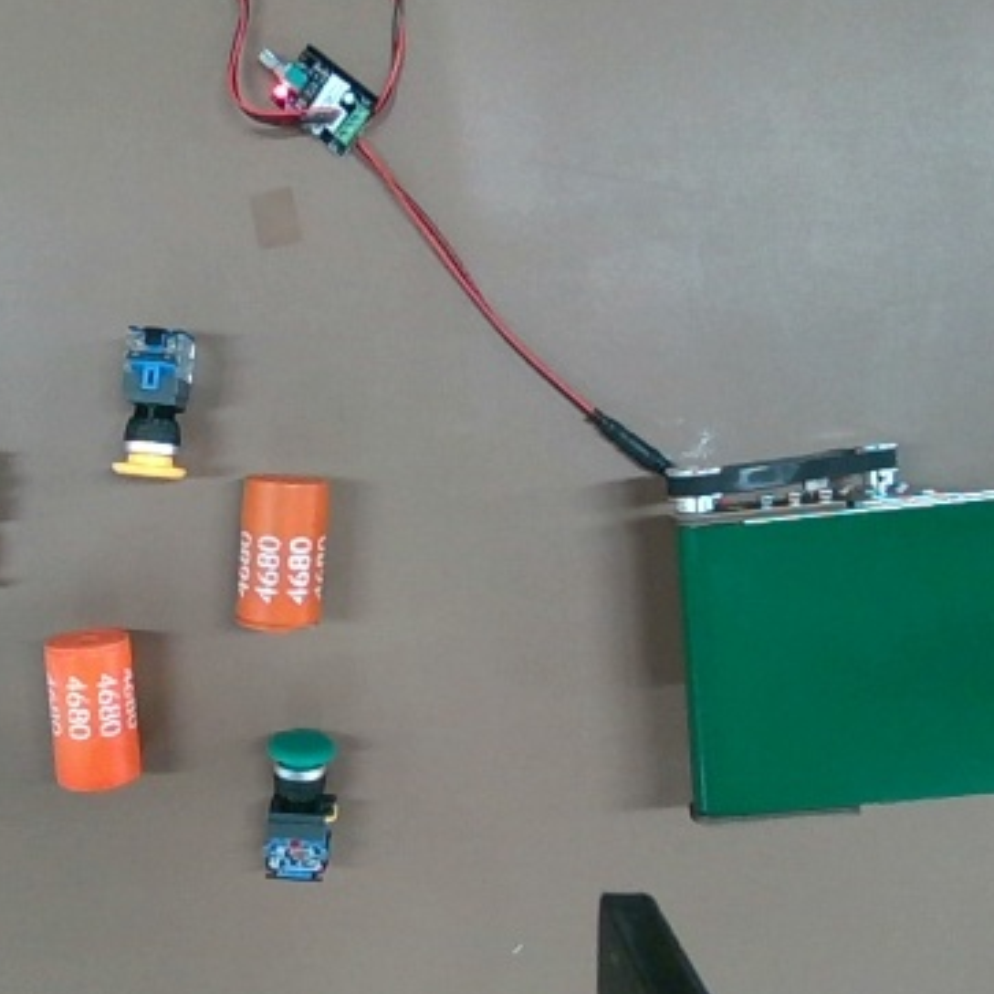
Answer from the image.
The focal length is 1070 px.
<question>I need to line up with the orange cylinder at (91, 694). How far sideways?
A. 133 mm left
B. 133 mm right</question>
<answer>A</answer>
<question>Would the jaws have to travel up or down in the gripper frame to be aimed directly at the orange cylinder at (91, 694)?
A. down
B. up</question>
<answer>A</answer>
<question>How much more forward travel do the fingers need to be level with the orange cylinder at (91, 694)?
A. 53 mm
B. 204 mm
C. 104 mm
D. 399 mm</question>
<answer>D</answer>
